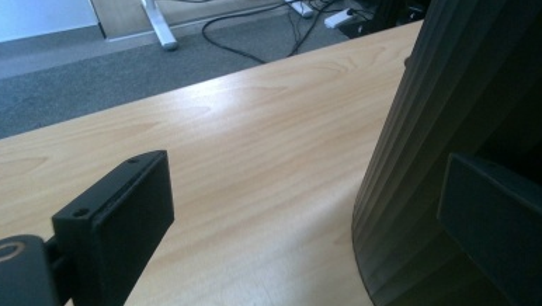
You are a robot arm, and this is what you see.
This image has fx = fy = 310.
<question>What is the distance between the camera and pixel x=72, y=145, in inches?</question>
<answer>It's 10.5 in away.</answer>
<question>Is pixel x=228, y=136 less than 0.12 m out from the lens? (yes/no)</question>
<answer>no</answer>
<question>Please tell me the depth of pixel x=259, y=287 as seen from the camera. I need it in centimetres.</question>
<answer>Roughly 19.9 cm.</answer>
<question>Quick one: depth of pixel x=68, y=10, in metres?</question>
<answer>It's about 1.303 m away.</answer>
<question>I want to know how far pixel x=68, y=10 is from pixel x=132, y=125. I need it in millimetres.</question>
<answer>Just about 1386 mm.</answer>
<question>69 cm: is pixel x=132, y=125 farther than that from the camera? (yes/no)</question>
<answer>no</answer>
